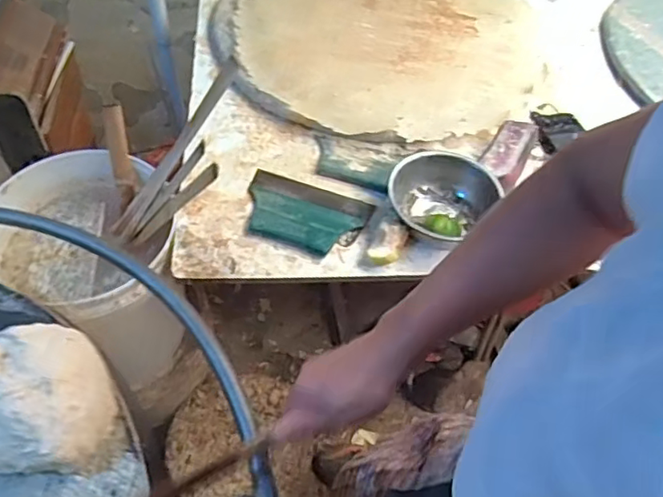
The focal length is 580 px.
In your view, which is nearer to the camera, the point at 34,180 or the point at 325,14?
the point at 34,180

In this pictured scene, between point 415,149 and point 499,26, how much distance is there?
364 mm

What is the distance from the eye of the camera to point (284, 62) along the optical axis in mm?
1037

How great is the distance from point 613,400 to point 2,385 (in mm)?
437

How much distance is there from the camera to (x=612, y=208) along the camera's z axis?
41.5 cm

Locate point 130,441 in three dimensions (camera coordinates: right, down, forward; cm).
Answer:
(-17.4, 16.4, 51.6)

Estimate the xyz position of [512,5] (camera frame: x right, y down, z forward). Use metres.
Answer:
(0.376, -0.506, 1.166)

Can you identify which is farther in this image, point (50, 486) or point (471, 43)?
point (471, 43)

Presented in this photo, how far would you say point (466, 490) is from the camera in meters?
0.314

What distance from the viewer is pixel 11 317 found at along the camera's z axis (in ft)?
1.855

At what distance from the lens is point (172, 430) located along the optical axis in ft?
3.737

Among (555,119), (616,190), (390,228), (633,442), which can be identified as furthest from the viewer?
(555,119)

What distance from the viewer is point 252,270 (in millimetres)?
815

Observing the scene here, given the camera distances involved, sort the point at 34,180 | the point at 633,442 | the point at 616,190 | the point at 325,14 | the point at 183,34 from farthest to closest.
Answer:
1. the point at 183,34
2. the point at 325,14
3. the point at 34,180
4. the point at 616,190
5. the point at 633,442

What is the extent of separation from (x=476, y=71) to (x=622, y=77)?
0.289m

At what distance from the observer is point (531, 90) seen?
1.039 metres

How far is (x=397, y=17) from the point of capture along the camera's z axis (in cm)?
114.5

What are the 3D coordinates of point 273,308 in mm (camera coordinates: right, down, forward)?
(-149, 147, 1502)

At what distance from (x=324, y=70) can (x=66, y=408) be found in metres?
0.748

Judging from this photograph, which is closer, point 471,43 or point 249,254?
point 249,254

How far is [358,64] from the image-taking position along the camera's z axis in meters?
1.047

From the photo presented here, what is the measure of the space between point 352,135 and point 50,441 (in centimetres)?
65.1

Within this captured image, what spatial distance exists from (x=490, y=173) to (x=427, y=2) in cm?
50.2
